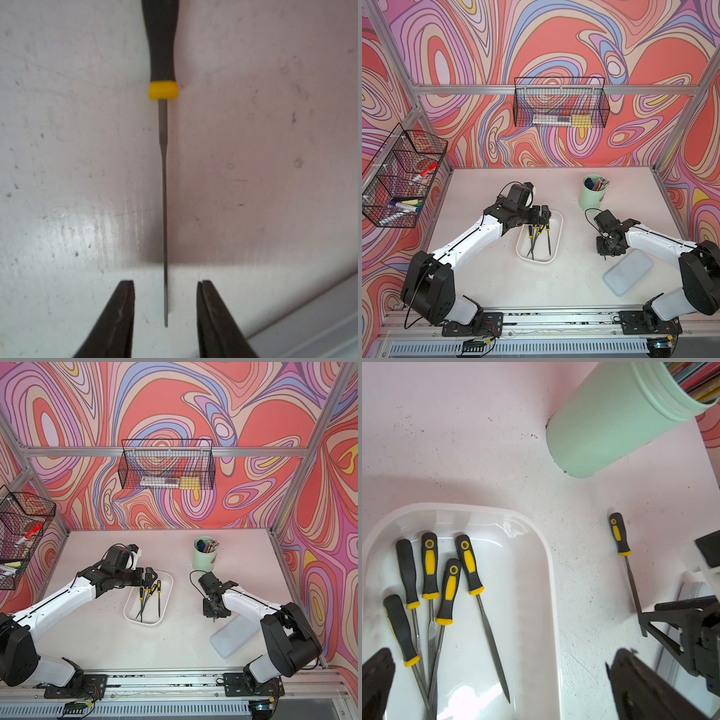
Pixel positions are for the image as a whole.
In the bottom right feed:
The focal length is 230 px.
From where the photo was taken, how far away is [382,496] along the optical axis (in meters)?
0.206

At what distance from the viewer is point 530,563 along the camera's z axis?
0.249 meters

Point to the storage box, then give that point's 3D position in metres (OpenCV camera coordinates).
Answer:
(527,601), at (-0.017, 0.062, 0.254)

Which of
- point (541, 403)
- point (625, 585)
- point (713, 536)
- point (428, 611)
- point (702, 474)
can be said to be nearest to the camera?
point (428, 611)

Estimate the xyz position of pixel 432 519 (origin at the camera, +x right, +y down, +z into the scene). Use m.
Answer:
(-0.101, -0.018, 0.194)

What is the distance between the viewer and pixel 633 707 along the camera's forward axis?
0.090 m

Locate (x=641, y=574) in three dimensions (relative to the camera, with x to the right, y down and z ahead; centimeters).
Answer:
(15.2, 4.8, 39.1)

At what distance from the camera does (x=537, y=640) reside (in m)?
0.239

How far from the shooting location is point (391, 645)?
0.635 feet

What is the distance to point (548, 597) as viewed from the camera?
0.229 metres

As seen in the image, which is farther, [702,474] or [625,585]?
[702,474]

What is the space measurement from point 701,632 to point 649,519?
0.190m

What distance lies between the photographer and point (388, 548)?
0.655 ft

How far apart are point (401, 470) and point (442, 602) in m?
0.140

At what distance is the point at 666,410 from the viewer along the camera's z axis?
0.752 feet

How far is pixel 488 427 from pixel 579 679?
322mm

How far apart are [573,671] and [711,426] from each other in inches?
24.69

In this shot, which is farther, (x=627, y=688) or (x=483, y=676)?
(x=483, y=676)
